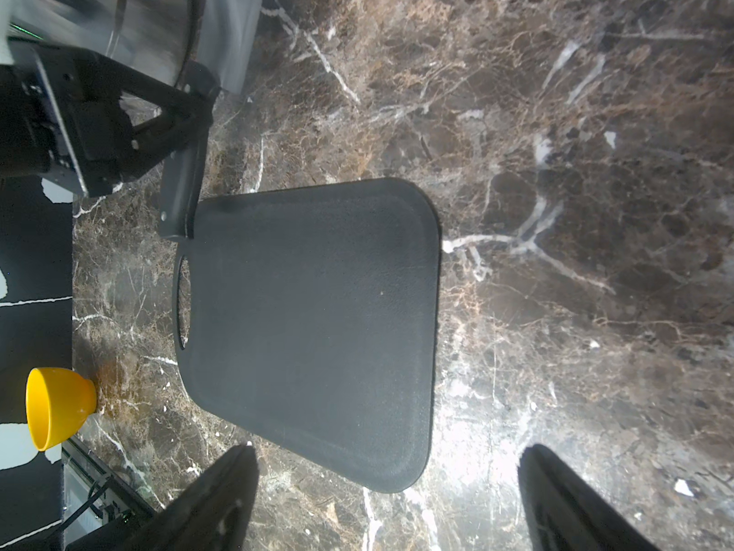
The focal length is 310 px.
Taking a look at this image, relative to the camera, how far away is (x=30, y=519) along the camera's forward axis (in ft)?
1.88

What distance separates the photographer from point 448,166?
186 millimetres

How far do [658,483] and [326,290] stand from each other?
0.21 meters

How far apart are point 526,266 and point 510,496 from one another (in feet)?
0.41

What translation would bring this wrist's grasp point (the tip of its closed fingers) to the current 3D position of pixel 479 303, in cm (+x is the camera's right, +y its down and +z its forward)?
(6.1, -3.7, 8.4)

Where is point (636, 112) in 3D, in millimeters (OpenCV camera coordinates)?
(126, -71, 138)

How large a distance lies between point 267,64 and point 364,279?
0.19m

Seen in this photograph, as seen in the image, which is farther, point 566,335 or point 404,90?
point 404,90

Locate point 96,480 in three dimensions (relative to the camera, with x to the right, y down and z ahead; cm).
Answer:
(-43.1, 30.6, 51.2)

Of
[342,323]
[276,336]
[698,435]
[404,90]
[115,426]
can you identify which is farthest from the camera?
[115,426]

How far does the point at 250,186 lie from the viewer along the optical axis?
0.28 metres

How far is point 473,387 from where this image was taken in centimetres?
18.2

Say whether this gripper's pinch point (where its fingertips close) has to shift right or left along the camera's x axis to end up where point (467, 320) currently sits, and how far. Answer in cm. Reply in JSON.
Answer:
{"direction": "right", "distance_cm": 5.5}

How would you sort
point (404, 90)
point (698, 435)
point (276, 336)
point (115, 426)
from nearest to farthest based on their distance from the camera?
point (698, 435), point (404, 90), point (276, 336), point (115, 426)

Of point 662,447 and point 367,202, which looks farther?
point 367,202

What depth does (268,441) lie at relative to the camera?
0.28 meters

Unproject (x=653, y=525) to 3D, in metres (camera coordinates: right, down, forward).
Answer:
(0.139, 0.112, 0.139)

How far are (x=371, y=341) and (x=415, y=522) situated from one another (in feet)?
0.39

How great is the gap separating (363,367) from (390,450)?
0.185ft

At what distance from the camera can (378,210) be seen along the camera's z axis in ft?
0.68

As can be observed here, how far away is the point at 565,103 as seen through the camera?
0.15 metres

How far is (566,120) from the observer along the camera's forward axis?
0.500 feet

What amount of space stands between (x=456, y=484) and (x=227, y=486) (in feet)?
0.53

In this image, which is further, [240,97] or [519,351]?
[240,97]

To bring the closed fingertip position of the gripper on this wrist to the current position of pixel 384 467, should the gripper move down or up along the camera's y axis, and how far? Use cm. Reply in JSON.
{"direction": "down", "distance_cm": 7.5}

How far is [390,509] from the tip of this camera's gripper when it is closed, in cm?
16.3

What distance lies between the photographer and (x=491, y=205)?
0.568 ft
